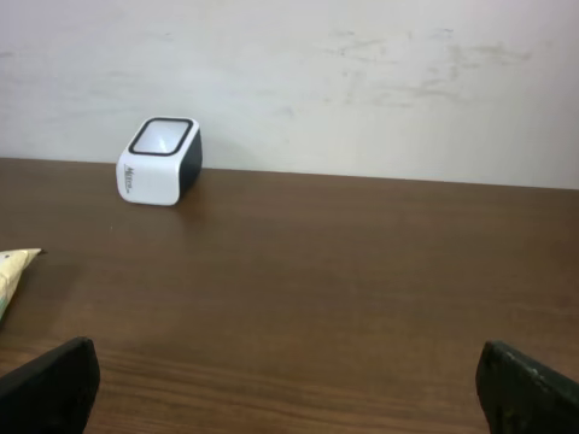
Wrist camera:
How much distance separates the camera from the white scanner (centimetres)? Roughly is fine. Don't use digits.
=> Fifty-one centimetres.
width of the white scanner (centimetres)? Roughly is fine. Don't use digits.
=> Twelve centimetres.
